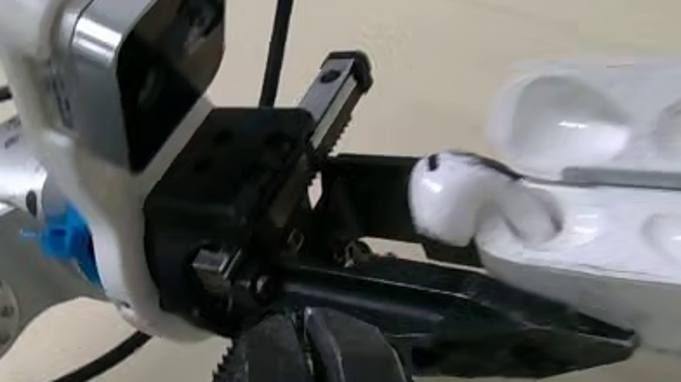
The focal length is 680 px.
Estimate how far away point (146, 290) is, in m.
0.176
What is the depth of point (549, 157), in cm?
12.7
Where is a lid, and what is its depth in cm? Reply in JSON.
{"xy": [652, 124], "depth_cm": 12.0}
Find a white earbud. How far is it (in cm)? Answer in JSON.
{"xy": [459, 190], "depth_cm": 12.4}
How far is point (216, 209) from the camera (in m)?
0.154
